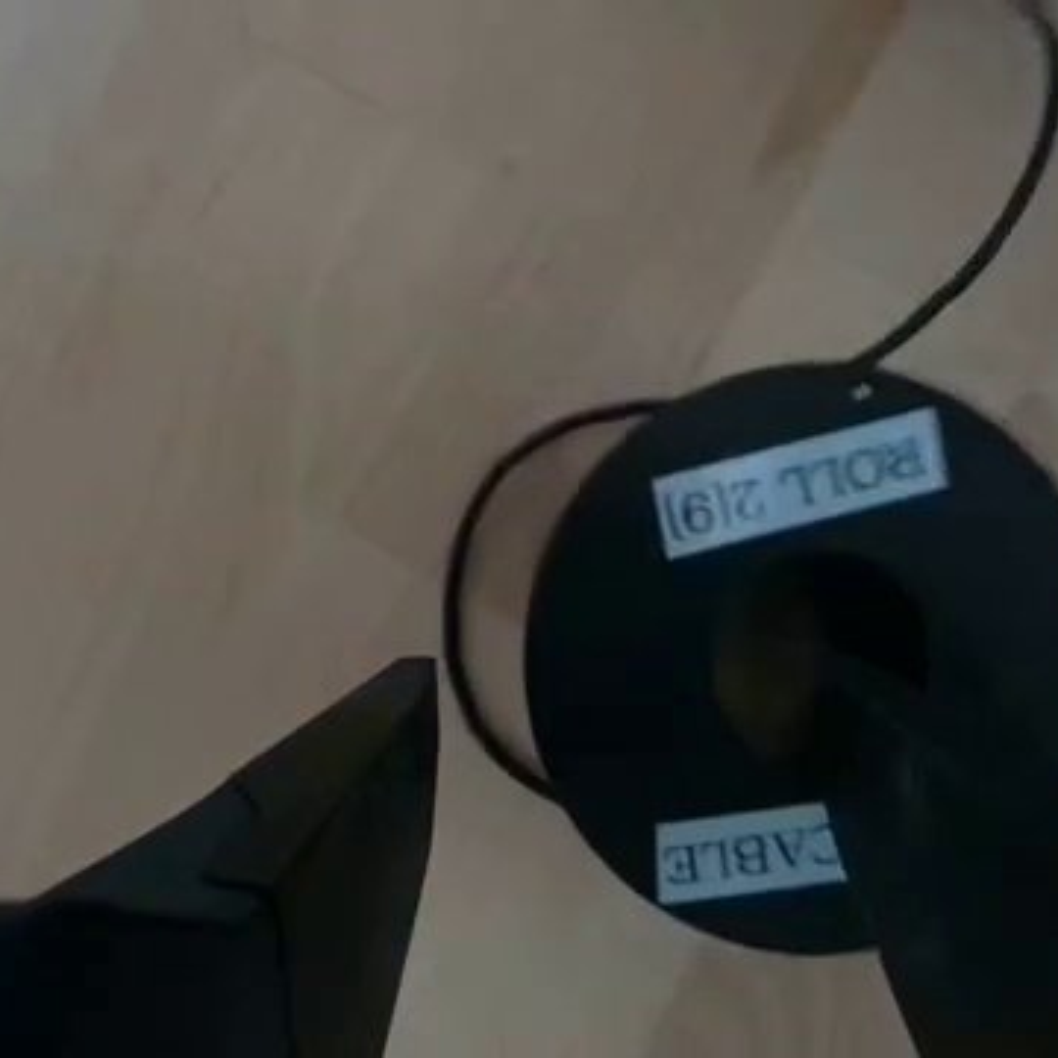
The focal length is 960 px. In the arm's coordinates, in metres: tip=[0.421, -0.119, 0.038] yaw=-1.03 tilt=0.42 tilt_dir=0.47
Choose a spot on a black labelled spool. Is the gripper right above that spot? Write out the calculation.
Black labelled spool: at (627, 662)
Spot straight below the gripper: (626, 704)
Gap right in the image ≈ 0.000 m
Gap up in the image ≈ 0.004 m
Image right, in the arm's axes = (cos(yaw), sin(yaw)) = (cos(-1.03), sin(-1.03)) = (0.515, -0.857)
Image up, in the arm's axes = (-sin(yaw), cos(yaw)) = (0.857, 0.515)
Move = gap right × image right + gap up × image up = 0.000 × (0.515, -0.857) + 0.004 × (0.857, 0.515) = (0.003, 0.002) m
New position = tip + move = (0.421, -0.119) + (0.003, 0.002) = (0.424, -0.117) m
Length of the move = √(0.003² + 0.002²) = 0.004 m
Lined up (within 0.02 m)? 0.004 < 0.02, so yes
